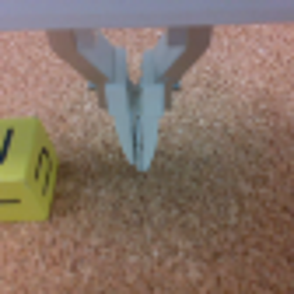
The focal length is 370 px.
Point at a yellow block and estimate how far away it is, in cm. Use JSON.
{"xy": [19, 169], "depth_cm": 15.0}
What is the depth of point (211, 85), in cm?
22.4
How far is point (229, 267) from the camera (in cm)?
15.3
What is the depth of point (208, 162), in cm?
18.8
